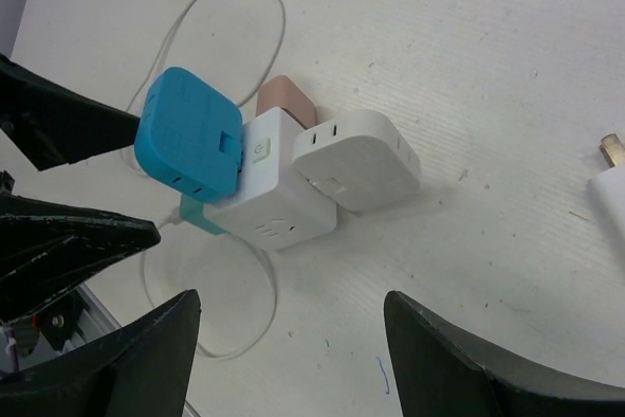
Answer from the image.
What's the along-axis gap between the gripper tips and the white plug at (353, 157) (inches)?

Something like 3.6 in.

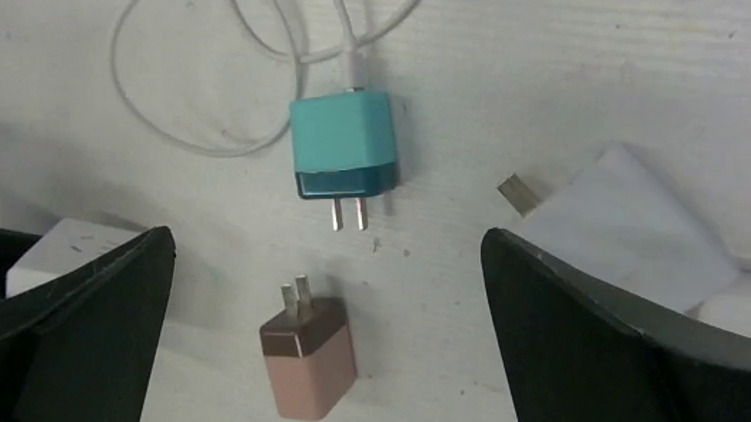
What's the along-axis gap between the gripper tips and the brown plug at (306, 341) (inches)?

Something like 0.8 in.

